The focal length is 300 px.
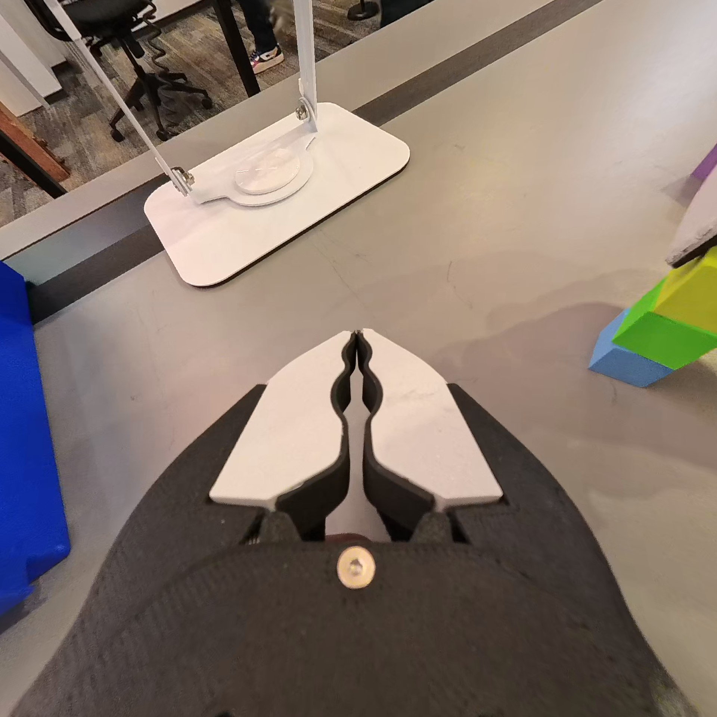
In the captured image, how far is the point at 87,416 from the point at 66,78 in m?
4.32

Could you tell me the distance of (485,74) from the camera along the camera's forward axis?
308 mm

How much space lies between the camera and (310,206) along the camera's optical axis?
25.4cm

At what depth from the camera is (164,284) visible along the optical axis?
0.805ft

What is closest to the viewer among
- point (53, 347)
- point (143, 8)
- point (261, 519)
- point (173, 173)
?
point (261, 519)

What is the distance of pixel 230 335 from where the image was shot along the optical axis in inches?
8.34

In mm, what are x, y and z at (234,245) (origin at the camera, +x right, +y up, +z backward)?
(-101, 92, -246)

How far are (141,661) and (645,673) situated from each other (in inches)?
2.71

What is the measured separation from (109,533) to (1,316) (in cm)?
18.7

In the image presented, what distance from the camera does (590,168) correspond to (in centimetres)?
22.8

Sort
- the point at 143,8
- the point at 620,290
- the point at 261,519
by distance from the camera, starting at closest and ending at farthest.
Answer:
1. the point at 261,519
2. the point at 620,290
3. the point at 143,8

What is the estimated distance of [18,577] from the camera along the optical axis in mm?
131

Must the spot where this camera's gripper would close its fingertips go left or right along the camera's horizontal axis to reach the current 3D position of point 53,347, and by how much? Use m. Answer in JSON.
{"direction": "left", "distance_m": 0.237}

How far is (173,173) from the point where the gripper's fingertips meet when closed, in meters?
0.24

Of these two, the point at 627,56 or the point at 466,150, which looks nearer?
the point at 466,150

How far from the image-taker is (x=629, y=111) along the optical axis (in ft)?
0.82

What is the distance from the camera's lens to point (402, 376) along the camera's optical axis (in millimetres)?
98

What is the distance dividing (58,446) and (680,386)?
0.36 m

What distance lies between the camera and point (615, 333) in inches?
5.75

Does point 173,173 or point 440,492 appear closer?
point 440,492

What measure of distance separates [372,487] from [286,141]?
0.34 meters

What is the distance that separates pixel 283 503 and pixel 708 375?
0.698 feet

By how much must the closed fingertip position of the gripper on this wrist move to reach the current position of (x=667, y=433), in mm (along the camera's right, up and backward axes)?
(148, -46, -1)

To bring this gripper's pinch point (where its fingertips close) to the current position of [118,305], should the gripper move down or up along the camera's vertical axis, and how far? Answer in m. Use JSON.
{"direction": "up", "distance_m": 0.032}

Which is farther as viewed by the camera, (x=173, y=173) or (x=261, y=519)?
(x=173, y=173)

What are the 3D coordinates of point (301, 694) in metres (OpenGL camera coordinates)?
(-0.007, -0.042, -0.038)

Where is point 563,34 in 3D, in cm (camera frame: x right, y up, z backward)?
(21.7, 34.2, -31.8)
